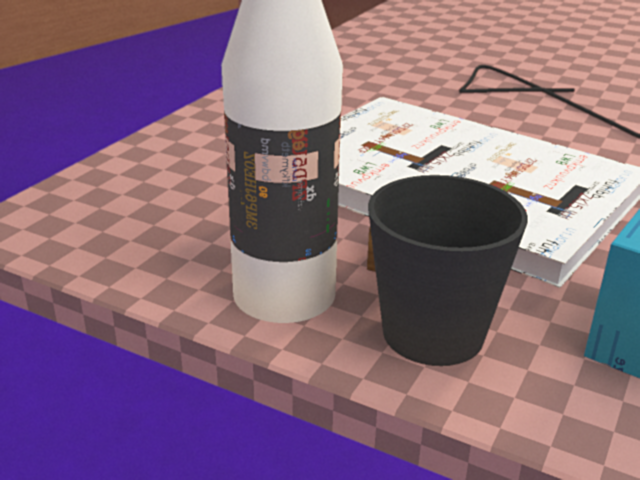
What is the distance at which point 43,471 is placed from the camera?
4.985 ft

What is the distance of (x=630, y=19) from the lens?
993mm

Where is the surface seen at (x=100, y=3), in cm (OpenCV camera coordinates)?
(-107.4, -115.8, 382.0)

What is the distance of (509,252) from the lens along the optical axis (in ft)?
1.209

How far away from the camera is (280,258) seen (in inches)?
16.22

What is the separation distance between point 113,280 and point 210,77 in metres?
3.136

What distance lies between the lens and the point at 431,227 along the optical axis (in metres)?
0.430

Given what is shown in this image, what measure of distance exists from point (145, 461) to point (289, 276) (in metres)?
1.247

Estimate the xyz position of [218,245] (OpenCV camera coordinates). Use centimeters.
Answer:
(-6.6, 0.4, 50.4)

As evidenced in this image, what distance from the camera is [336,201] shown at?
1.374 ft

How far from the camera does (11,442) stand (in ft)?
5.195

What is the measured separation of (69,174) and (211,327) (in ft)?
0.745

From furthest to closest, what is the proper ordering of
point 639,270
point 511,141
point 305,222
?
point 511,141 → point 305,222 → point 639,270

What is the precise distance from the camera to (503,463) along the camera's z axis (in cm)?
35.5

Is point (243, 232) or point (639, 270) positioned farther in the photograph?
point (243, 232)

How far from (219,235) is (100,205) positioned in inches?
3.78

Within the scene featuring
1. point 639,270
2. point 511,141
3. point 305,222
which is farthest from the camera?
point 511,141

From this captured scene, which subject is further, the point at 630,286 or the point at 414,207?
the point at 414,207

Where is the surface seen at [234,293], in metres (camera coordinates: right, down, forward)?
(-0.049, 0.031, 0.448)

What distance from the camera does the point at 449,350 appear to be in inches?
15.62

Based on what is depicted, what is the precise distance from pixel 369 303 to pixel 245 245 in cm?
8.4

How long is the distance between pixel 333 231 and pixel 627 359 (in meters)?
0.165

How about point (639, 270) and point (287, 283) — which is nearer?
point (639, 270)
